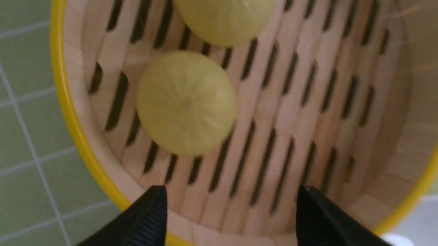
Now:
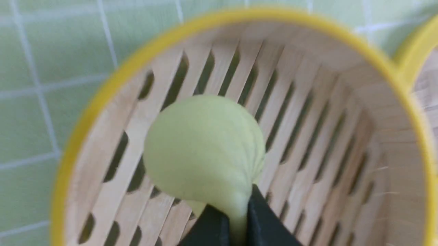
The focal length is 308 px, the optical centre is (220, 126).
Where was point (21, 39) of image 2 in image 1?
out of view
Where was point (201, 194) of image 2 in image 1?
moved
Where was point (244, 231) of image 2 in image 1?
on the gripper
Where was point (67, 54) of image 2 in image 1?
out of view
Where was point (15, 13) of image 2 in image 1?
out of view
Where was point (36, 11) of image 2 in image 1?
out of view
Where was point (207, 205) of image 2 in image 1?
on the gripper
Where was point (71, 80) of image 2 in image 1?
out of view
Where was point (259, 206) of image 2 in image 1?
on the gripper
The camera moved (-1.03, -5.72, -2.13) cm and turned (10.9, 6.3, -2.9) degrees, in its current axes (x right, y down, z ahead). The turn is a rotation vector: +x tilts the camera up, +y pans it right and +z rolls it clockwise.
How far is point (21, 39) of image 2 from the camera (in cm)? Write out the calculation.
Match in image 1: out of view, so can't triangulate
Estimated depth ≈ 22.2 cm
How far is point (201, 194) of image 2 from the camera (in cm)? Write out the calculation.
Match in image 1: it moved, so can't triangulate
Estimated depth ≈ 10.1 cm
